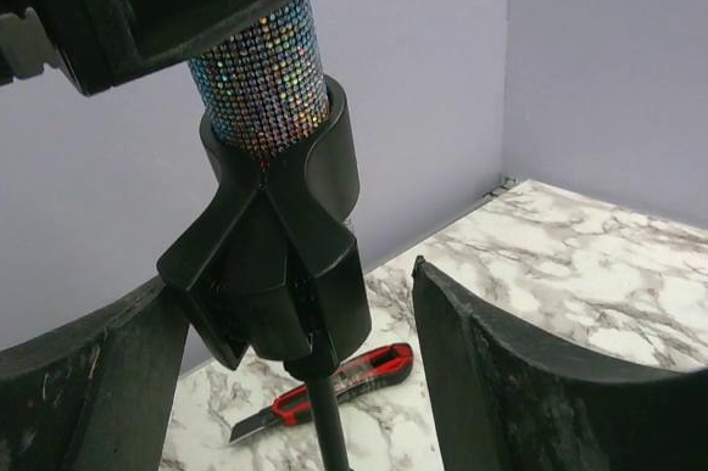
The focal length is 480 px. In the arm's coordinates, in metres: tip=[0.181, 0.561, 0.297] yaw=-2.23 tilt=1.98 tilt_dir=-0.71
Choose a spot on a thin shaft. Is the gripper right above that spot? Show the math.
Thin shaft: at (340, 465)
Going straight down, the gripper lands at: (301, 276)
Offset right in the image ≈ 0.001 m
Offset up in the image ≈ 0.011 m (measured parallel to the ground, though from here the point appears below the landing spot)
Image right, in the arm's axes = (cos(yaw), sin(yaw)) = (cos(-2.23), sin(-2.23)) = (-0.612, -0.790)
Image up, in the arm's axes = (-sin(yaw), cos(yaw)) = (0.790, -0.612)
Move = offset right * image right + offset up * image up = 0.001 * (-0.612, -0.790) + 0.011 * (0.790, -0.612) = (0.008, -0.008) m
New position = tip + move = (0.181, 0.561) + (0.008, -0.008) = (0.189, 0.553) m
Length of the move = sqrt(0.008^2 + (-0.008)^2) = 0.011 m
Lined up (within 0.02 m)? 0.011 < 0.02, so yes
